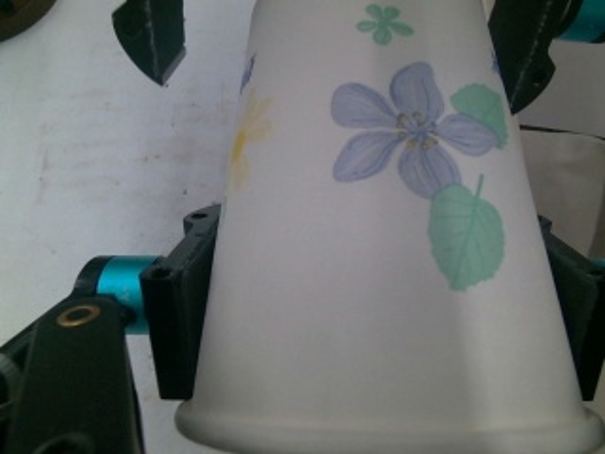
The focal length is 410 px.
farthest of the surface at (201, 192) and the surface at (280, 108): surface at (201, 192)
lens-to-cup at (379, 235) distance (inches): 2.4
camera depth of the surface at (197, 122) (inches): 9.4
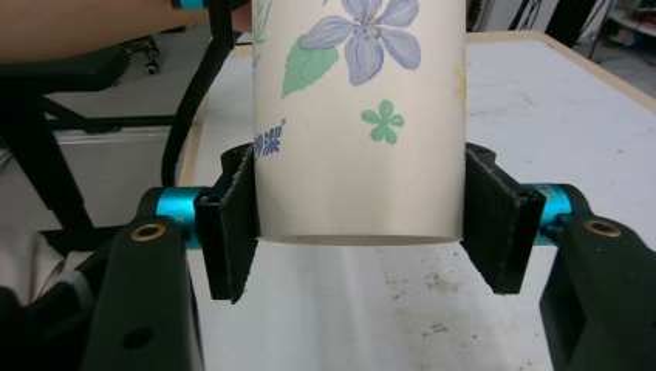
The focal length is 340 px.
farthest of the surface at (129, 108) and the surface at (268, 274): surface at (129, 108)
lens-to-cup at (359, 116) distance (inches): 3.1
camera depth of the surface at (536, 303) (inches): 8.5
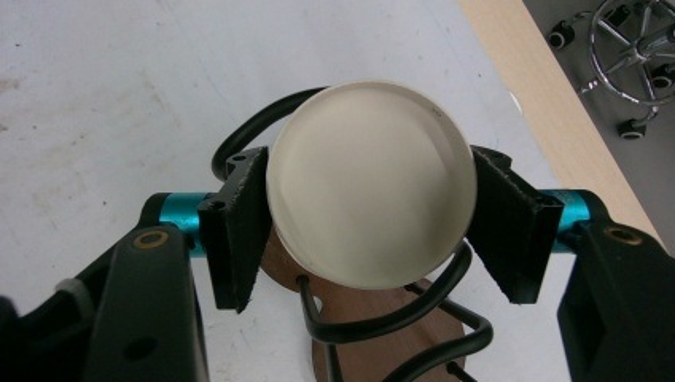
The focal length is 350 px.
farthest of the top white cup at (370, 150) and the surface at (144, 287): top white cup at (370, 150)
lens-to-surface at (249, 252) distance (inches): 3.5
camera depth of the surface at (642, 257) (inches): 2.6
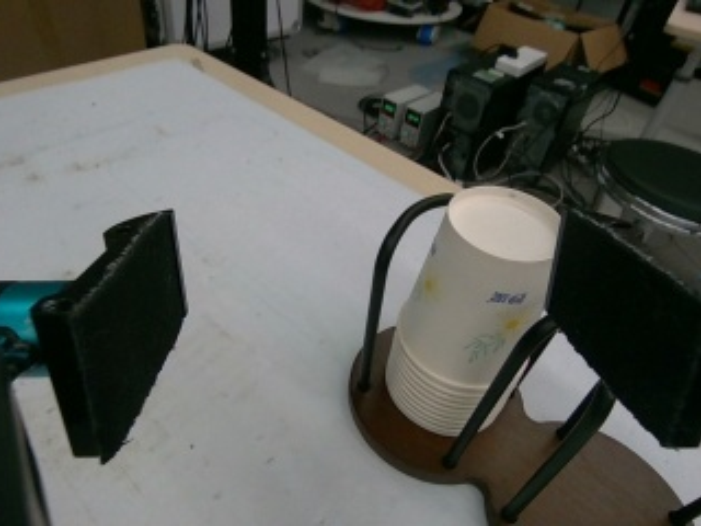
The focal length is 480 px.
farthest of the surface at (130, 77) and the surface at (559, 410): surface at (130, 77)
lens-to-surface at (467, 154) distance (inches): 63.9
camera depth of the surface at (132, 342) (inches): 3.2
